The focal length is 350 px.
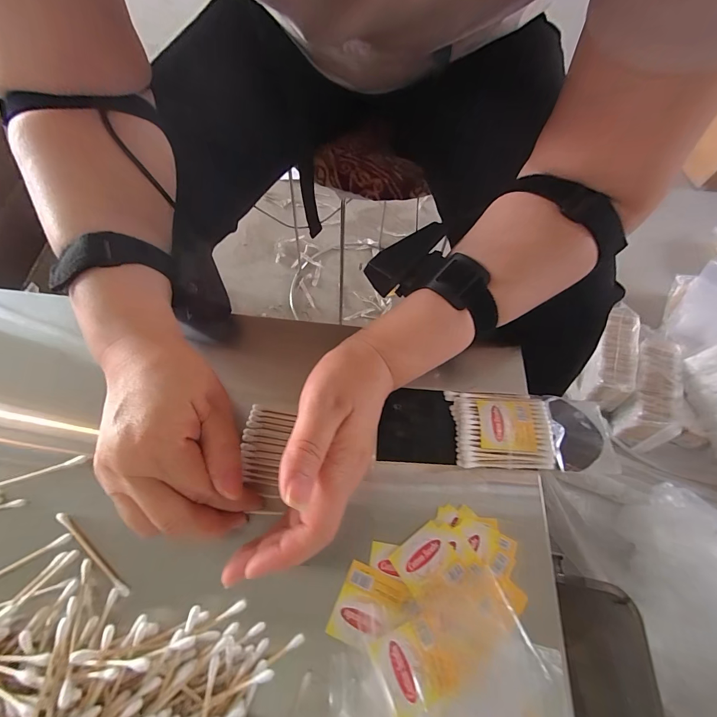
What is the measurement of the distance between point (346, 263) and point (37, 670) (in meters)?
0.885

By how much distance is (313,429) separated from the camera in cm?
18.9

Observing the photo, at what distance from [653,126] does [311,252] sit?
0.815 m

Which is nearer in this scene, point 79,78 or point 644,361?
point 79,78

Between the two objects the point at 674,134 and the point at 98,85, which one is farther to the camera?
the point at 98,85

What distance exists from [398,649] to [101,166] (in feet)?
1.242

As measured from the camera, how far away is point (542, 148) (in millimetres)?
256

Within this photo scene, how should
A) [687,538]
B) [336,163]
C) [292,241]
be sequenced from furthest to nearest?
[292,241]
[687,538]
[336,163]

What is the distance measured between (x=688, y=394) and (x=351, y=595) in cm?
84.2

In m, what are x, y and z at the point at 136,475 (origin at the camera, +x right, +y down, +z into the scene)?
(-0.121, 0.064, 0.193)

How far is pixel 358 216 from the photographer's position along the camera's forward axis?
998 millimetres

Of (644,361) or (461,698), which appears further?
(644,361)

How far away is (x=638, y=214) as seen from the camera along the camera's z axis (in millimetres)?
241

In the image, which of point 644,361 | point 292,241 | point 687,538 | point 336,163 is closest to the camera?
point 336,163

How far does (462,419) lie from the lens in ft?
0.897

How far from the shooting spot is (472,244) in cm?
25.6

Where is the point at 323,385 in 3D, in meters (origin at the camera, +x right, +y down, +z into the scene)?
(-0.020, 0.015, 0.204)

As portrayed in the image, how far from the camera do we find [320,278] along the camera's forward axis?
0.916 metres

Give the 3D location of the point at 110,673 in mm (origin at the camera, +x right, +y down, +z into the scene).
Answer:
(-126, 161, 181)

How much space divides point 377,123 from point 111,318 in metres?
0.432

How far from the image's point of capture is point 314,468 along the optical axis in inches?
7.22

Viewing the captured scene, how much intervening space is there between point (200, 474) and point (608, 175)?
0.319 metres

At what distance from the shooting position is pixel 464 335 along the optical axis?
0.822 ft
